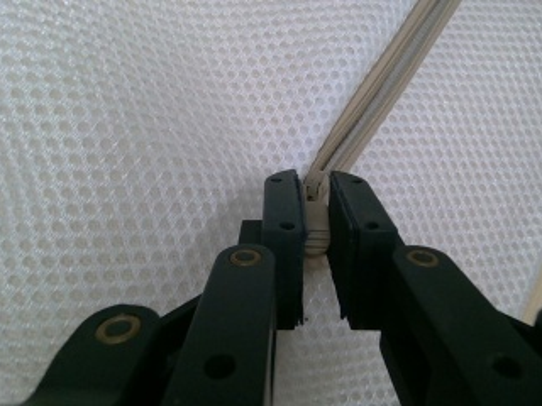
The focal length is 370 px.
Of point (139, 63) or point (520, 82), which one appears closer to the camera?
point (139, 63)

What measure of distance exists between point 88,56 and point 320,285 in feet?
0.330

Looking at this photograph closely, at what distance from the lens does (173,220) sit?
4.47 inches

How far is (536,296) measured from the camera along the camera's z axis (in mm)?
130

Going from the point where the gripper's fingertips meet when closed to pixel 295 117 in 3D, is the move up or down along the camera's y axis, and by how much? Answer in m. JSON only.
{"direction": "up", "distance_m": 0.036}

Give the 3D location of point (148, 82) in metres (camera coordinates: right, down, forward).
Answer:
(-0.040, -0.039, 0.120)

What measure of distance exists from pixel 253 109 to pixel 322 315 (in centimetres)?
7.1

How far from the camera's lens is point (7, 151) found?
0.108m

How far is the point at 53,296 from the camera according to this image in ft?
0.341

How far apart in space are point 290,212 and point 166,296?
0.047 m

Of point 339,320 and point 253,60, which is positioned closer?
point 339,320

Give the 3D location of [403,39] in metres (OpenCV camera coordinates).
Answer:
(0.051, -0.063, 0.137)

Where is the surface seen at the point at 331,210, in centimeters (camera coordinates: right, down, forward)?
(1.6, 0.2, 9.7)

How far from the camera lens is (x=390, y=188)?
123 mm

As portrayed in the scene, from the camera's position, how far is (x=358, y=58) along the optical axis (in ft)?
0.435

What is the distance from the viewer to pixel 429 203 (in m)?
0.129

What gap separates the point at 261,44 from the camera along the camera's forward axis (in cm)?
12.9

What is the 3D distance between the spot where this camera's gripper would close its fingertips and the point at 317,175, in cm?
1.5

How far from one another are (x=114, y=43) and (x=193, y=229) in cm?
6.6

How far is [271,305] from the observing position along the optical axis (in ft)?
0.197

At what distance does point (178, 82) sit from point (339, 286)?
0.085 metres

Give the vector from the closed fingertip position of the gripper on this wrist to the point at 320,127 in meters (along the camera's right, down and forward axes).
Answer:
(0.001, -0.031, 0.006)

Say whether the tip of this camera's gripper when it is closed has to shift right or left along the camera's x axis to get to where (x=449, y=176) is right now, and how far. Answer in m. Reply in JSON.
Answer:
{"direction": "right", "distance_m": 0.050}

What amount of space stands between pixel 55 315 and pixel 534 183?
6.65 inches
